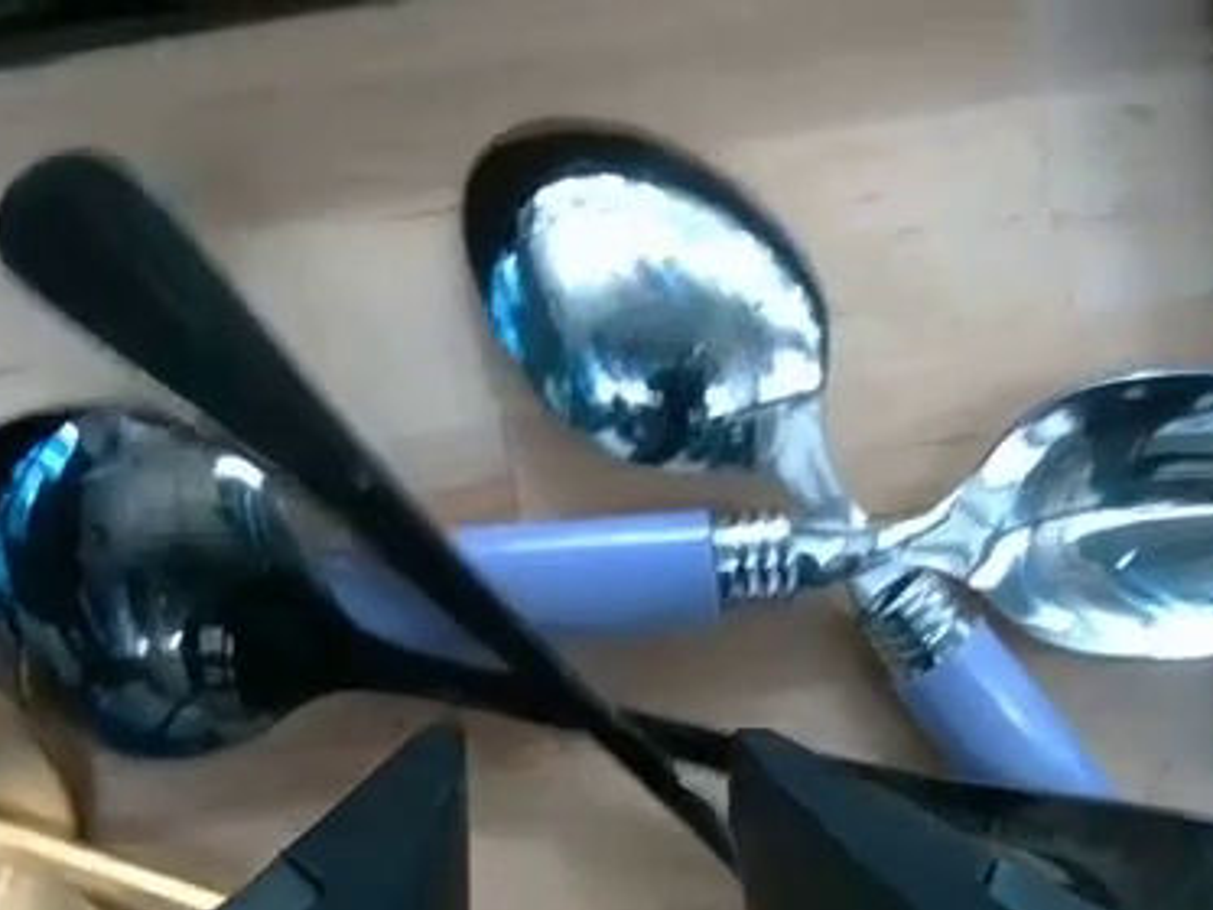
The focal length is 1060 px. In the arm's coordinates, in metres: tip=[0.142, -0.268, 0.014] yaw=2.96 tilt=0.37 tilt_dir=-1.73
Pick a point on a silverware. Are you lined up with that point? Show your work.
Silverware: pixel (541, 619)
Where the gripper would land: (617, 742)
Offset right in the picture ≈ -0.009 m
Offset up in the picture ≈ 0.015 m
Picture right, in the arm's axes = (cos(yaw), sin(yaw)) = (cos(2.96), sin(2.96)) = (-0.984, 0.181)
Picture up, in the arm's axes = (-sin(yaw), cos(yaw)) = (-0.181, -0.984)
Move = offset right · picture right + offset up · picture up = -0.009 · (-0.984, 0.181) + 0.015 · (-0.181, -0.984) = (0.006, -0.016) m
Target = tip + move = (0.142, -0.268) + (0.006, -0.016) = (0.148, -0.284) m
Length of the move = √(0.006² + (-0.016)²) = 0.017 m
Lined up (within 0.02 m)? 0.017 < 0.02, so yes
